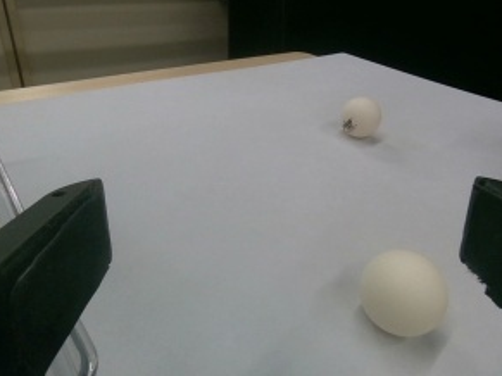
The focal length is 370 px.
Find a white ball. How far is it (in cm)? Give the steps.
Pixel: (402, 282)
Edges: (361, 293), (447, 293)
Size in the image = 447 - 361 = 86 px
Real size ~ 3.8 cm
Distance = focal length * real size / size in the image = 370 * 3.8 / 86 = 16.3 cm
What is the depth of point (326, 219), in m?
0.256
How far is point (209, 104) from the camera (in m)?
0.414
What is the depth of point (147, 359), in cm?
15.9
